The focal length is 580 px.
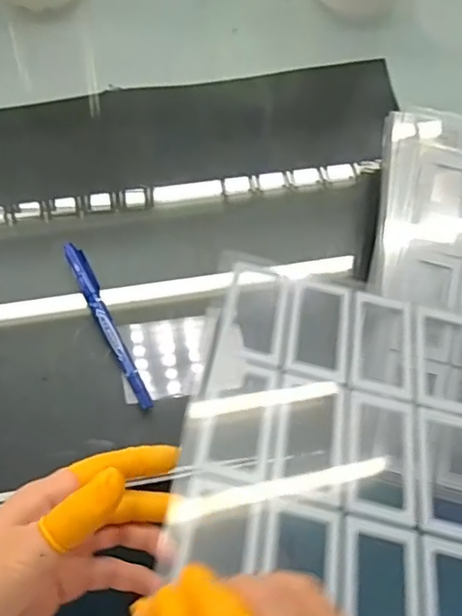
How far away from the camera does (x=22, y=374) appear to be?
410mm

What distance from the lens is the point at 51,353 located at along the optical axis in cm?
41.9

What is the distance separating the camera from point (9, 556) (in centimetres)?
25.0

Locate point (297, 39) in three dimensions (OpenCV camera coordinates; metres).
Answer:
(0.059, -0.250, 0.615)

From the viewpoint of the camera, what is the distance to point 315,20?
0.609m

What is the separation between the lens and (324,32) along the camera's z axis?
61.6cm

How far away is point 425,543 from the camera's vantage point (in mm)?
312

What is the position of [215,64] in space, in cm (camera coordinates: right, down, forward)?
(-2.2, -25.6, 68.1)

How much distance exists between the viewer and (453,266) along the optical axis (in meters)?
0.454

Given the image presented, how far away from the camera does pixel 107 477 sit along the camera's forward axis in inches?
9.99

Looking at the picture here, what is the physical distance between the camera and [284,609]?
0.218 metres
